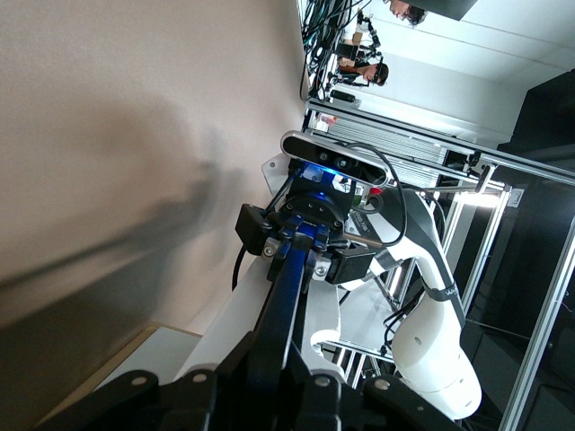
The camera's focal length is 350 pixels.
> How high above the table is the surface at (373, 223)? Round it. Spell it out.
ten inches
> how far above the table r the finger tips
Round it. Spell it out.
six inches
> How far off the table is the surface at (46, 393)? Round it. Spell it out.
zero inches
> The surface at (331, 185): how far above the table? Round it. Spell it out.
six inches
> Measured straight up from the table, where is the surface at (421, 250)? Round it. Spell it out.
thirteen inches
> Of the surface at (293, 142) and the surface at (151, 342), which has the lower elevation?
the surface at (151, 342)
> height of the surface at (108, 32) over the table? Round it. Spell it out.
zero inches
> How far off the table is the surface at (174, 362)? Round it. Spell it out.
two inches
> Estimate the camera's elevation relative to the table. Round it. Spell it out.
six inches
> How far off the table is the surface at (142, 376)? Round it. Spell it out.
four inches
